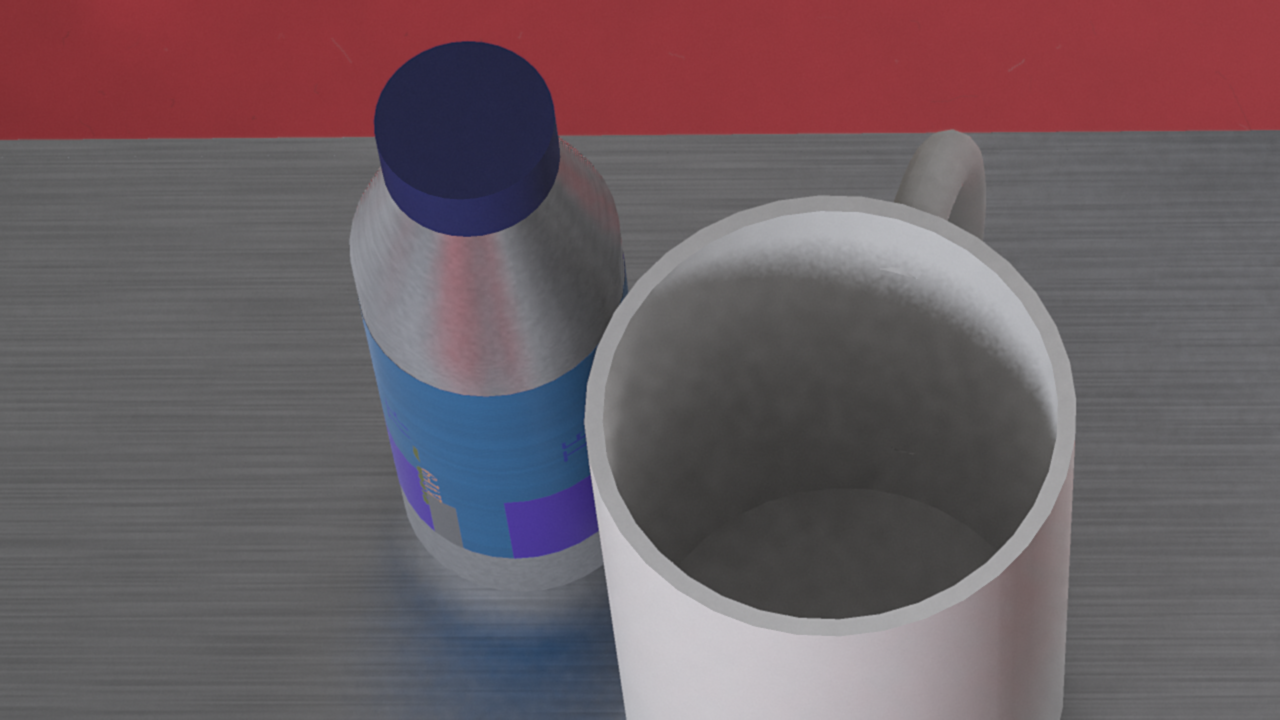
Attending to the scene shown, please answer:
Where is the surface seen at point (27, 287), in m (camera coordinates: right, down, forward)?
(-0.118, -0.014, 1.005)

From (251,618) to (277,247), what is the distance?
7.8 centimetres

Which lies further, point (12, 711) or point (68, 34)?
point (68, 34)

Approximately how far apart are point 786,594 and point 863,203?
112mm

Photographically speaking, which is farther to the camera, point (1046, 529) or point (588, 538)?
point (588, 538)

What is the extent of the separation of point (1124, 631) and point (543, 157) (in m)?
0.170

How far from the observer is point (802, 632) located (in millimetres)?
841

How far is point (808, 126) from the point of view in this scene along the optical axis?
1.265 metres

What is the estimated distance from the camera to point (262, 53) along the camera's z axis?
1283mm

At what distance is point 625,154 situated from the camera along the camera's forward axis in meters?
1.012

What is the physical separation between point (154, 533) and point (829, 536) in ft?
0.417

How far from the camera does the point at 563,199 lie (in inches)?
34.46

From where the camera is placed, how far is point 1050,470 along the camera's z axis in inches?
33.53

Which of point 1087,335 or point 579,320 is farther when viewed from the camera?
point 1087,335

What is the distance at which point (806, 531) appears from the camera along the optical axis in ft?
3.178

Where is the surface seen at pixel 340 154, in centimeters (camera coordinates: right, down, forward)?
(-5.8, -4.0, 101.5)

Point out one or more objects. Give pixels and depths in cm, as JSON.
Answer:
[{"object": "mug", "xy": [838, 465], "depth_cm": 96.4}]

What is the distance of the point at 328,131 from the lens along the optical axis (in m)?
1.272
